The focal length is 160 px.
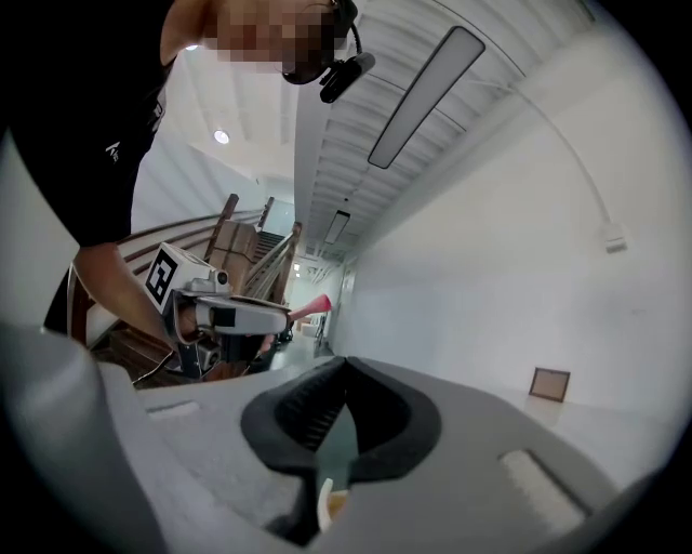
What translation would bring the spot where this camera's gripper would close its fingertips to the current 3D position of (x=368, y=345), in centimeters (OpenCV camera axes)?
(29.1, 90.5, 205.6)

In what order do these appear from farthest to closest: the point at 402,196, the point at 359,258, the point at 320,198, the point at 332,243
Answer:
the point at 332,243 > the point at 359,258 > the point at 320,198 > the point at 402,196

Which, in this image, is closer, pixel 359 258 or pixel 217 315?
pixel 217 315

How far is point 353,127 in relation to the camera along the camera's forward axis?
1.354m

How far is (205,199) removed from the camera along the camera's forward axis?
7.090 feet

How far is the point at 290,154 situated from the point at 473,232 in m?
3.774

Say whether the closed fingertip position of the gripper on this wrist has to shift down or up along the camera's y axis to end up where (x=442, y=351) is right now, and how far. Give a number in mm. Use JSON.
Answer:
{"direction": "down", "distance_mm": 470}

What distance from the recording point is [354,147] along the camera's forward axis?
1.616 metres

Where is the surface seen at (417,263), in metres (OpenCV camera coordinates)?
(0.696, -0.135, 1.539)

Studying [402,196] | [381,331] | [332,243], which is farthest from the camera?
[332,243]

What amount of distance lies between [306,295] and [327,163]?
430.1 cm

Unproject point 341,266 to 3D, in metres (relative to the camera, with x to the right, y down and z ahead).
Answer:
(-0.208, -0.323, 5.074)

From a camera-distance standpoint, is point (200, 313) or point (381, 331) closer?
point (200, 313)

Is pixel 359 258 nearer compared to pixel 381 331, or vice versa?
pixel 381 331

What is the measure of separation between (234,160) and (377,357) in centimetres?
513.2

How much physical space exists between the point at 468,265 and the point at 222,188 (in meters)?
4.075

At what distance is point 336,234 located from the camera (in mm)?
3219

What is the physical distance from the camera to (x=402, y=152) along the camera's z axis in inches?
60.77

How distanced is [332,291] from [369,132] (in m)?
4.350

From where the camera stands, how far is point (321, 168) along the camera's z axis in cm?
199.9

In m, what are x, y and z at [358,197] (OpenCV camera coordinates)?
(0.174, -1.305, 2.510)

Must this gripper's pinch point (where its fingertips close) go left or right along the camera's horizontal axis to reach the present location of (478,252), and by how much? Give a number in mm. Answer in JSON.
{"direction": "right", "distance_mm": 865}

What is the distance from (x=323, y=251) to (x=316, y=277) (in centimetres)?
97.3

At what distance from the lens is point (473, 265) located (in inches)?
36.30

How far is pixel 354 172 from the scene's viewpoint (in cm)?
200.7

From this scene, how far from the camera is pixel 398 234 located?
206.2 centimetres

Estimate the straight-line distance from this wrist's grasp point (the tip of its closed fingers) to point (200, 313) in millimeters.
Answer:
157
